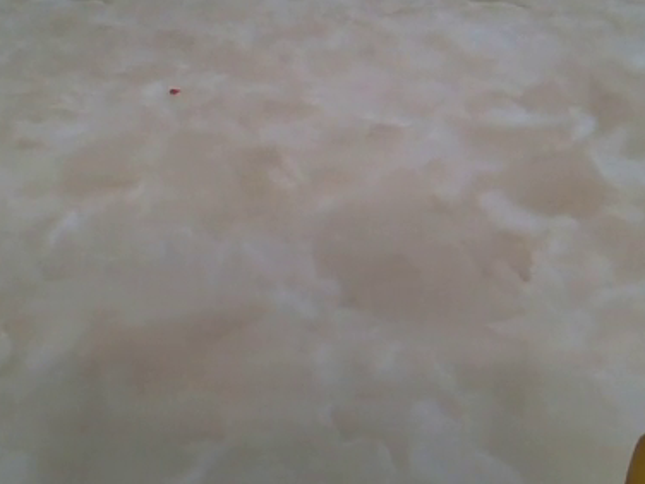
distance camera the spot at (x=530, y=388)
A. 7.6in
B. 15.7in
A
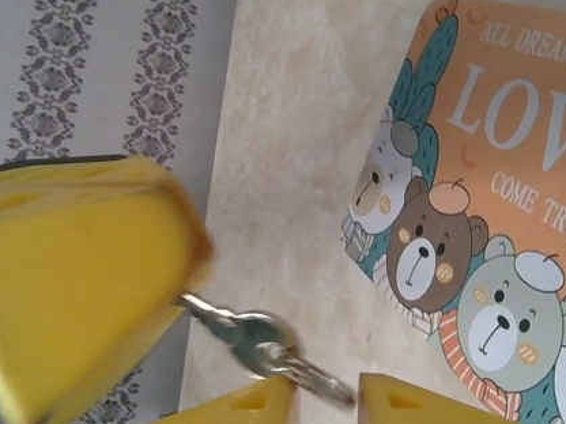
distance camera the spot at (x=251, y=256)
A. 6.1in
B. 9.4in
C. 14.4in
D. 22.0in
D
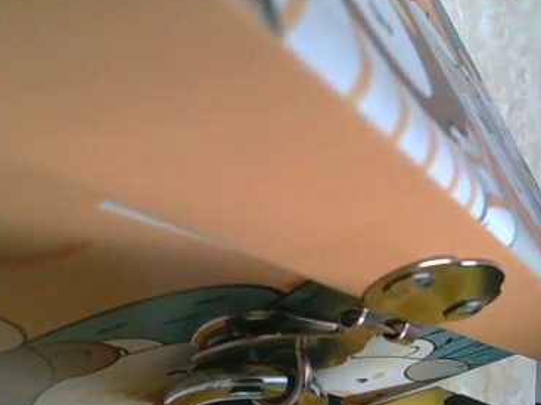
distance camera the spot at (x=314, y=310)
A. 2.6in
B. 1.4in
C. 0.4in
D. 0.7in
A
